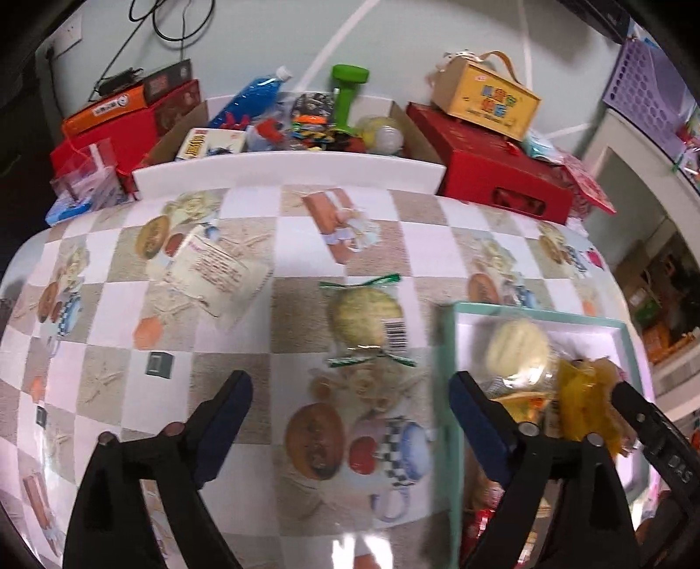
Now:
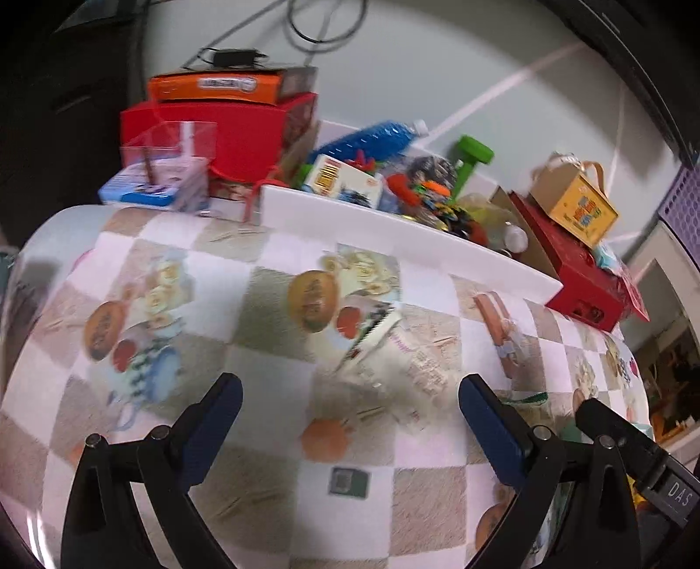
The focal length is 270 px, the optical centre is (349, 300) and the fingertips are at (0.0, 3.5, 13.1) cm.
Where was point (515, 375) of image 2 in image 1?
[351, 260]
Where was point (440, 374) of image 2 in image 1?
[227, 265]
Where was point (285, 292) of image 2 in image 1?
[136, 238]
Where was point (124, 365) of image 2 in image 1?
[55, 318]
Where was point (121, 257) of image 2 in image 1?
[55, 254]
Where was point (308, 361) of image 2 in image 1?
[145, 280]
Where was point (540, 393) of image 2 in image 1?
[389, 275]
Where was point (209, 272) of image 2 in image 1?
[97, 243]
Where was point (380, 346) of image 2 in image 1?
[182, 254]
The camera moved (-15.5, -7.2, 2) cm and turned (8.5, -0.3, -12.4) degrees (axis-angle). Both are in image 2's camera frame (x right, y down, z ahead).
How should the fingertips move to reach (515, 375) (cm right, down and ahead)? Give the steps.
Match in image 1: (351, 260)
Lens distortion: too large to triangulate
Depth by eye ~ 22.0 cm
Right of the camera ~ 16.3 cm
Down from the camera ~ 7.3 cm
Offset = (right, down, depth) - fingertips = (16.3, 7.3, 22.0) - (0.0, 3.5, 13.1) = (16.3, 3.8, 8.9) cm
Is that point where the fingertips would close? no
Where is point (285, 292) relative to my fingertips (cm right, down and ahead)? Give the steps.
Match in image 1: (136, 238)
Lens distortion: too large to triangulate
Depth by eye ~ 20.2 cm
Right of the camera = (x - centre x) * depth / focal length = (285 - 349) * 20.2 / 270 = -4.8 cm
Down from the camera = (y - centre y) * depth / focal length = (292 - 300) * 20.2 / 270 = -0.6 cm
Offset = (right, down, depth) - fingertips = (-4.8, -0.6, 20.2) - (0.0, 3.5, 13.1) = (-4.8, -4.1, 7.1) cm
Is that point where the fingertips would close? no
